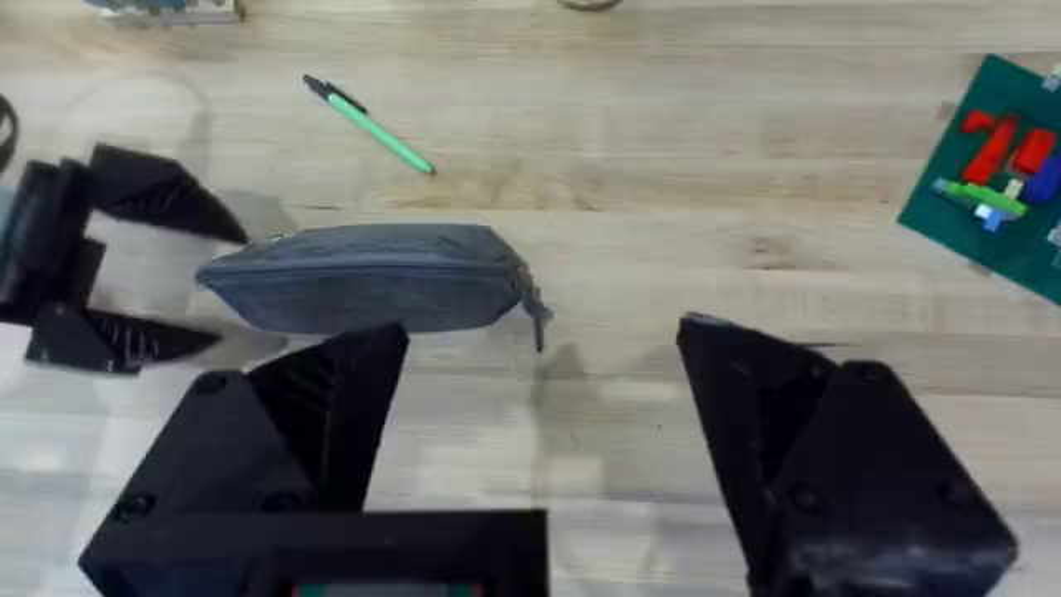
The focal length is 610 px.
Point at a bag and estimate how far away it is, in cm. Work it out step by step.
Pixel: (329, 281)
Edge pixels: (205, 266), (537, 290)
Size in pixels = √((537 − 205)² + (290 − 266)²) = 333 px
Physical size ≈ 23.7 cm
Distance from the camera = focal length × physical size ÷ size in pixels = 610 × 23.7 ÷ 333 = 43.4 cm
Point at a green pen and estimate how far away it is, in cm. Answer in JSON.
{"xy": [325, 90], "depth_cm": 52.5}
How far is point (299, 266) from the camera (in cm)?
40.7
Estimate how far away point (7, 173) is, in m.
0.549
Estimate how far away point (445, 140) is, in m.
0.516
